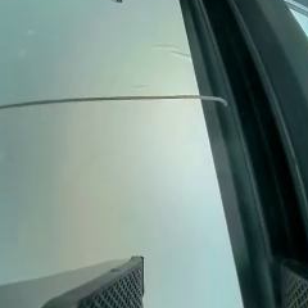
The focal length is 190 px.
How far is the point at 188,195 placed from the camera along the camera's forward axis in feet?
0.556

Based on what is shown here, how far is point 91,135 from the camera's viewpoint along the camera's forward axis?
0.182 metres

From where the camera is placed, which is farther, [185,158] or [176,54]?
[176,54]

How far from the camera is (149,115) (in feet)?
0.636

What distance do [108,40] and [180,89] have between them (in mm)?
109

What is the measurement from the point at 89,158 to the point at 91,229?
6.0 cm

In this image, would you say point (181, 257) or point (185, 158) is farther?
point (185, 158)

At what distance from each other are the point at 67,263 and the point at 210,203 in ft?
0.437

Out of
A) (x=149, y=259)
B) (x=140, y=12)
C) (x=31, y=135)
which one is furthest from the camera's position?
(x=140, y=12)

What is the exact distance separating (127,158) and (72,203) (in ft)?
0.198

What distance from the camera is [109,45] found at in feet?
0.726

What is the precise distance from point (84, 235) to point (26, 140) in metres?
0.101

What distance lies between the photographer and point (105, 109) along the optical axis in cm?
19.2

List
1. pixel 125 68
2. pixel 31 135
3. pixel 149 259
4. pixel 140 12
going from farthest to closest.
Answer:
pixel 140 12
pixel 125 68
pixel 31 135
pixel 149 259

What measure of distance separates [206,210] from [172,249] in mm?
45

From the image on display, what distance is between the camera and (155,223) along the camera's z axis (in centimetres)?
16.0

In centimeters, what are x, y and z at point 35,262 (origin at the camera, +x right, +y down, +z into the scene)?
(-10.1, 8.5, 14.2)

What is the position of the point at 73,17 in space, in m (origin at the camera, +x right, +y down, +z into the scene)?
(-0.114, -0.178, 0.233)

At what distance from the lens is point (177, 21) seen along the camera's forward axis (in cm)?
25.0

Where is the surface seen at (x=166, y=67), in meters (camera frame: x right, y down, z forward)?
(0.011, -0.100, 0.217)

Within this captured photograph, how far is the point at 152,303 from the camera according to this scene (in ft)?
0.449

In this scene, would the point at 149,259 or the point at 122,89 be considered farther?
the point at 122,89

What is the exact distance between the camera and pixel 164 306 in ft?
0.448
